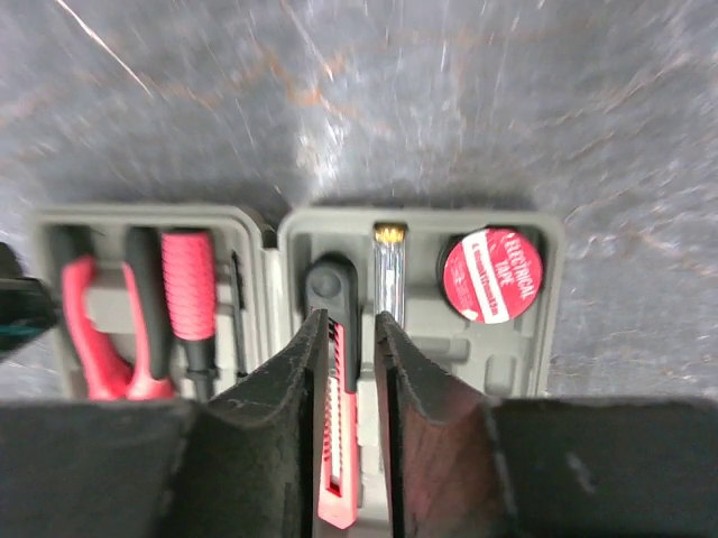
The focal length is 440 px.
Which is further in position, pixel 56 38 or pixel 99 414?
pixel 56 38

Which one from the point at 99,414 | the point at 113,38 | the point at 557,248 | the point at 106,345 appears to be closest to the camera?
the point at 99,414

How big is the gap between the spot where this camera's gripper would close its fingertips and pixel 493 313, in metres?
0.07

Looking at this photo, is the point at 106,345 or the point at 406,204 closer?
the point at 406,204

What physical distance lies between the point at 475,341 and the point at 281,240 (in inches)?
4.06

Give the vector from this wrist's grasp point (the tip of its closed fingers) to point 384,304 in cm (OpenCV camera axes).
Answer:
(1.5, -0.2, 5.6)

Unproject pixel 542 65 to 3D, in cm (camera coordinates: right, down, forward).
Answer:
(7.8, -8.6, 18.3)

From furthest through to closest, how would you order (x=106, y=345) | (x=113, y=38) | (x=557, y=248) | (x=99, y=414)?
(x=106, y=345), (x=113, y=38), (x=557, y=248), (x=99, y=414)

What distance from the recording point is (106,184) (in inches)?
8.90

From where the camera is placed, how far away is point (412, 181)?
204 millimetres

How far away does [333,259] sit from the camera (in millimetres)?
206

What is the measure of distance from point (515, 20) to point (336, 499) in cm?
24.9

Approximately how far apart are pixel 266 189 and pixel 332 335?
0.255 feet

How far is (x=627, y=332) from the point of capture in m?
0.21

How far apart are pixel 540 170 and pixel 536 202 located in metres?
0.01

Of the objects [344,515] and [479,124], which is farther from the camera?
[344,515]

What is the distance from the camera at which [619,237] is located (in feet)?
0.65

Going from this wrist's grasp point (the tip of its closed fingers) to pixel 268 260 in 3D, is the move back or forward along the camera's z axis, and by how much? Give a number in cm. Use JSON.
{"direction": "forward", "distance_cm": 5.0}

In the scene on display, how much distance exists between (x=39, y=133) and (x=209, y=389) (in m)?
0.16

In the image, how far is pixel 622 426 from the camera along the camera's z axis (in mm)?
34

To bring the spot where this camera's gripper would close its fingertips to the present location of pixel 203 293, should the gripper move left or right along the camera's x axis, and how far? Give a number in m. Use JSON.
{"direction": "left", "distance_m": 0.071}

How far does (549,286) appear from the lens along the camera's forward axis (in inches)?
7.32

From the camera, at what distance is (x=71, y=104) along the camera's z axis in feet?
0.71

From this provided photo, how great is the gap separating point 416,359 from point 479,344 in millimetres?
117

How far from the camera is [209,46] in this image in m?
0.20

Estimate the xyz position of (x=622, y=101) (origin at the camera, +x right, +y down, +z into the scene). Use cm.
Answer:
(11.1, -7.1, 18.2)

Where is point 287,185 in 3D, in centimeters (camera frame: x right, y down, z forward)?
(-3.4, -4.1, 21.3)
